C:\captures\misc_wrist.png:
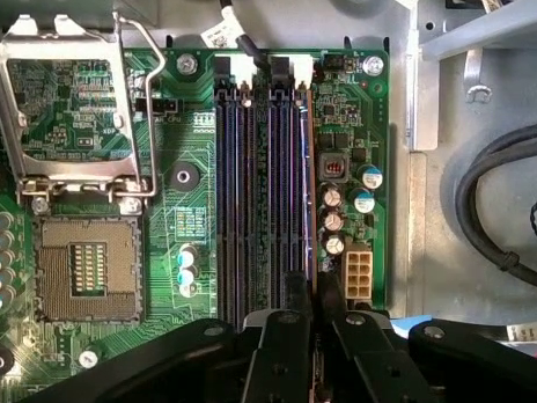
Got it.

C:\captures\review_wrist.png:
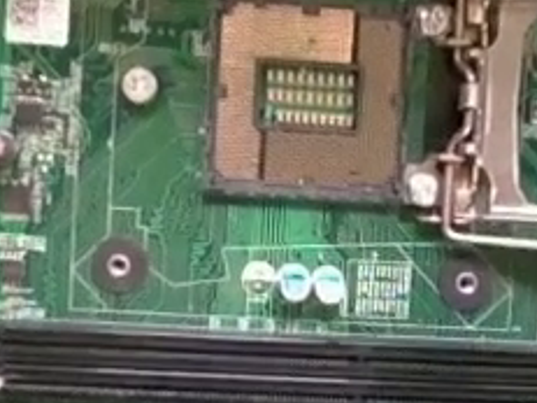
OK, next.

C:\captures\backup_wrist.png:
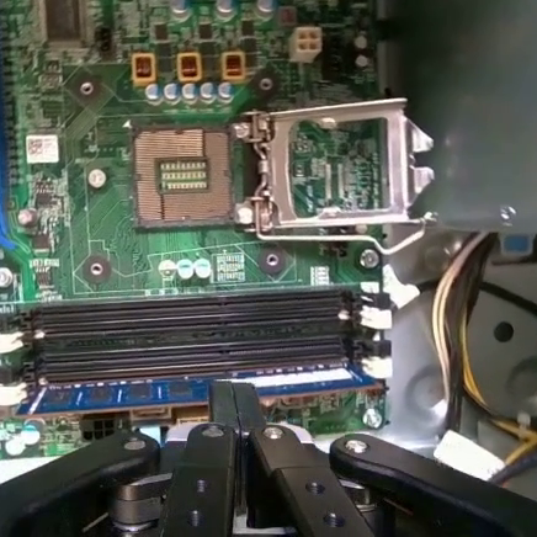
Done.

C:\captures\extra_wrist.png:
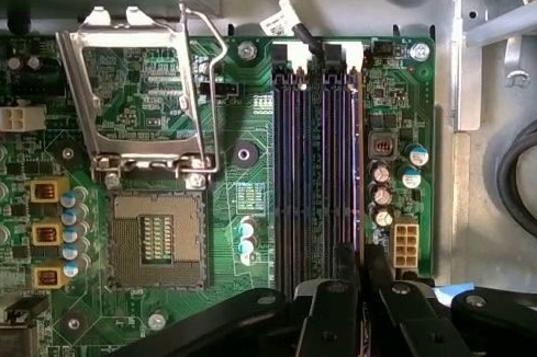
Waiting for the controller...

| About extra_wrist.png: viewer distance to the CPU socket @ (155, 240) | 184 mm |
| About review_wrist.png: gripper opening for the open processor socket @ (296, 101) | 39 mm |
